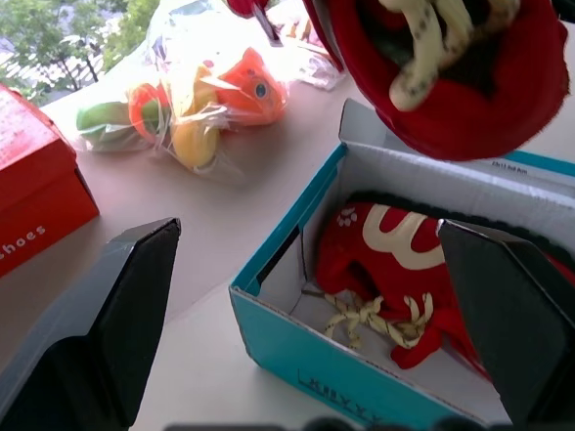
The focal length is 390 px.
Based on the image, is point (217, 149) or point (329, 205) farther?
point (217, 149)

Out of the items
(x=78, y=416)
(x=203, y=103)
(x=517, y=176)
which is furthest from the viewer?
(x=203, y=103)

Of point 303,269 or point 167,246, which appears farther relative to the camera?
point 303,269

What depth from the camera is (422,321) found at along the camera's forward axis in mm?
244

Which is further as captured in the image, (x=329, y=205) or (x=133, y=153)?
(x=133, y=153)

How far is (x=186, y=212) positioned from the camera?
36.0cm

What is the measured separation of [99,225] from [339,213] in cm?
22.9

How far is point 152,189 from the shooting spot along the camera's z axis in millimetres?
382

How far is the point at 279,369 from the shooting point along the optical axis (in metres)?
0.244

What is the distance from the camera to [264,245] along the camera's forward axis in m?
0.225

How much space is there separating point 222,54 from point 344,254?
26.2 centimetres

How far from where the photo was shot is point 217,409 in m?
0.243

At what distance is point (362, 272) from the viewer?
273 mm

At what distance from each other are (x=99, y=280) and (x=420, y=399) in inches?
5.93

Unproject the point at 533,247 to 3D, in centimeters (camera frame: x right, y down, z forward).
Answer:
(5.0, 0.7, 7.9)

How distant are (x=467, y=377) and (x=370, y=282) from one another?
83mm

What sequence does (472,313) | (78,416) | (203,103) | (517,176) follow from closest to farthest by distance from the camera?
(78,416) → (472,313) → (517,176) → (203,103)

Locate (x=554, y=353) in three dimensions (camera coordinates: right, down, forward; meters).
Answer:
(0.044, 0.023, 0.064)

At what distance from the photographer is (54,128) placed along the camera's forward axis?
314 mm

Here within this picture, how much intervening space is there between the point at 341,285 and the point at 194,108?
0.223m

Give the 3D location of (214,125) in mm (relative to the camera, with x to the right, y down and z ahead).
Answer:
(-72, -88, 377)

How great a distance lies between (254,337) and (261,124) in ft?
0.871

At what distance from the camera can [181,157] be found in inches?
14.72
